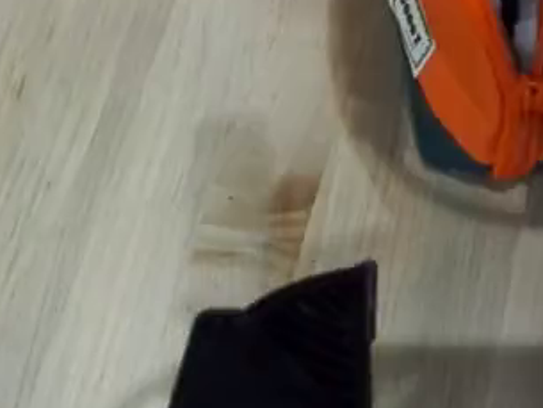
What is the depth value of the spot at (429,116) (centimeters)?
28.0 centimetres.
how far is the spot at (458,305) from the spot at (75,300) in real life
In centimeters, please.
16.4 centimetres.
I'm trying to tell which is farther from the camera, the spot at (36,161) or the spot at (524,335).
The spot at (36,161).
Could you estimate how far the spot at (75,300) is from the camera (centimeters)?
29.4 centimetres.
